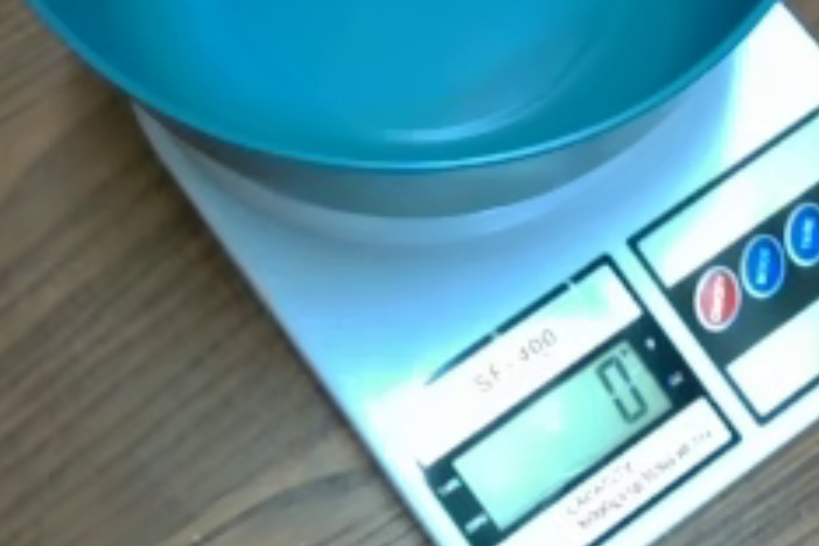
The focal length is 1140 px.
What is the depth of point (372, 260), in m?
0.272
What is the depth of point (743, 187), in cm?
28.1
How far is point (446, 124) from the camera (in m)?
0.268
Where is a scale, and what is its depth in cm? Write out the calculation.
Location: (579, 344)
Endpoints: (324, 382), (809, 38)
Span in the image = √((809 − 324)² + (382 − 38)²) = 595 px
True span ≈ 15.0 cm
Distance from the camera = focal length × true span ÷ span in the image = 1140 × 15.0 ÷ 595 = 28.7 cm
